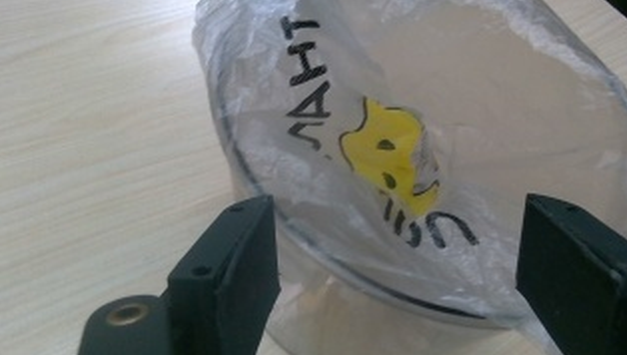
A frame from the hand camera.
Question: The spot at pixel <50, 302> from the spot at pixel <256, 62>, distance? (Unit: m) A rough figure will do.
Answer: Approx. 0.19 metres.

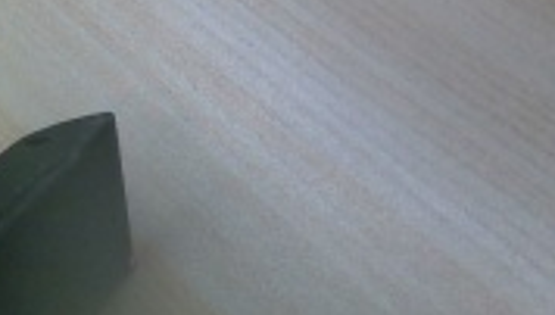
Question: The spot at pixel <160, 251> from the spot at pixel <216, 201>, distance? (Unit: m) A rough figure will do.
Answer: Approx. 0.01 metres.

